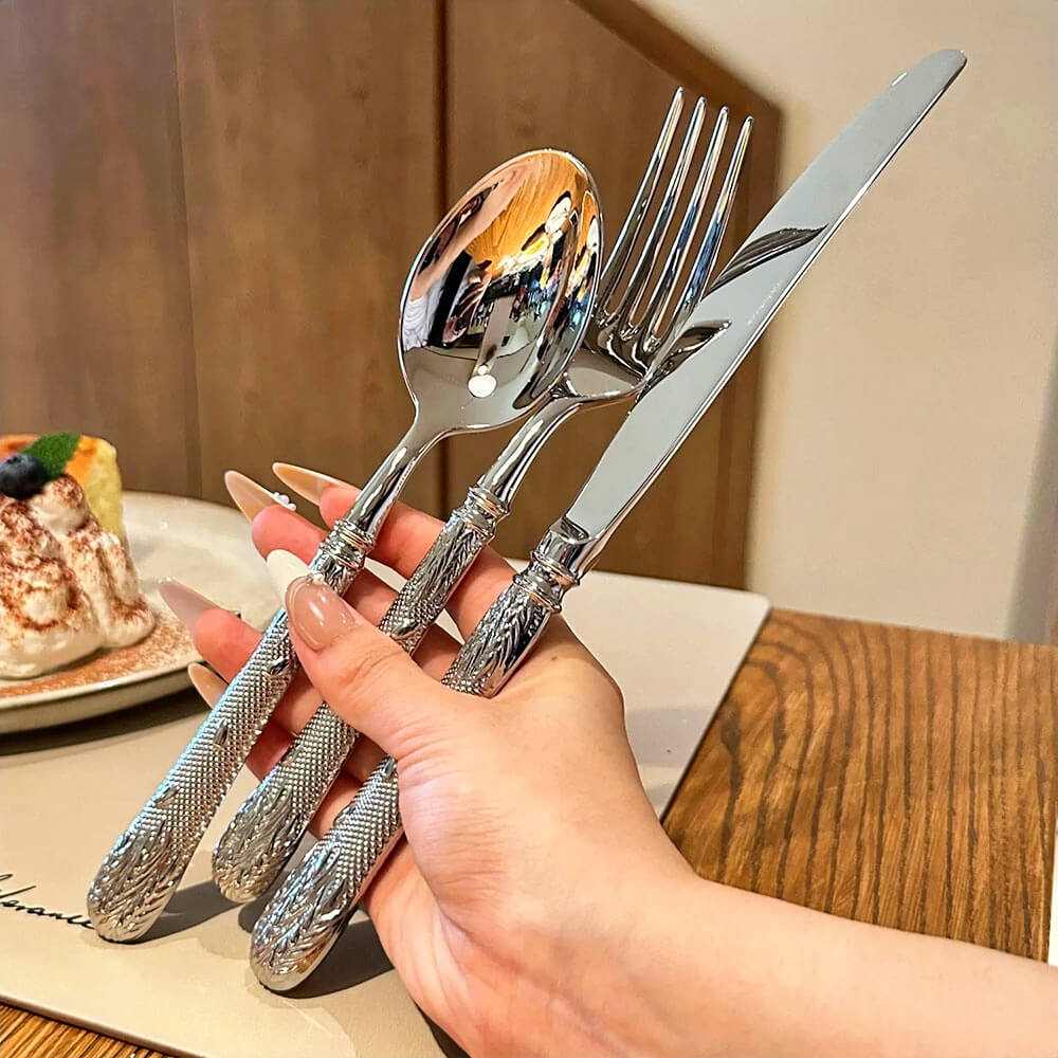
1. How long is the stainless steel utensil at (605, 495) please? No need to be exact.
0.23m
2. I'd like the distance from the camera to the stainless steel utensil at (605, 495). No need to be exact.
0.33m
